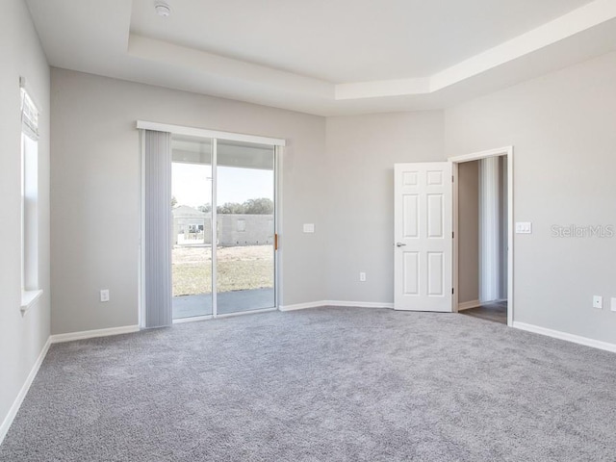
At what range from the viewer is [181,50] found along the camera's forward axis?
357 centimetres

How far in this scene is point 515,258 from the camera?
4066 millimetres

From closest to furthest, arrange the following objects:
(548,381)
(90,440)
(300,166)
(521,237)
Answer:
(90,440)
(548,381)
(521,237)
(300,166)

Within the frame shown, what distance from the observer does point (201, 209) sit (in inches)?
173

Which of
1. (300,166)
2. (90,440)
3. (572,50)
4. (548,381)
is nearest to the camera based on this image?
(90,440)

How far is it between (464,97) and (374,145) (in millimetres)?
1259

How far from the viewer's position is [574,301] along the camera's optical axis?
3539 millimetres

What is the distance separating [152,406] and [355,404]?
128cm

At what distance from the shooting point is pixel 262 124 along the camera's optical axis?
473 centimetres

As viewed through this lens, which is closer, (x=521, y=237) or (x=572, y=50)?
(x=572, y=50)

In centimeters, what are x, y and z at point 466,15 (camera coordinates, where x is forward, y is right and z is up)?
(305, 134, 183)

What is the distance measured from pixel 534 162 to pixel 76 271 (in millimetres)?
4921

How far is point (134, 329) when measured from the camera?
3902mm

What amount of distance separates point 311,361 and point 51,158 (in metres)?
3.17

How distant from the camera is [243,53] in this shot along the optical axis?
372 centimetres

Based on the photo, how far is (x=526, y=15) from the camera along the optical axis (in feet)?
9.96

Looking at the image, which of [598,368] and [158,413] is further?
[598,368]

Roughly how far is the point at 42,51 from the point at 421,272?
4721 millimetres

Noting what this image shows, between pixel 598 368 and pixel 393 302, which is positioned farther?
pixel 393 302

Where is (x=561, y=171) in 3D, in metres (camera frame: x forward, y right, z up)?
(3.63, 2.56, 0.60)

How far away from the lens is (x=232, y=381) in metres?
2.65

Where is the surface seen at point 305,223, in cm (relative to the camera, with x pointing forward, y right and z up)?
(506, -3, 10)

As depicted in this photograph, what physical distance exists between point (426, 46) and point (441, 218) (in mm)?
2132
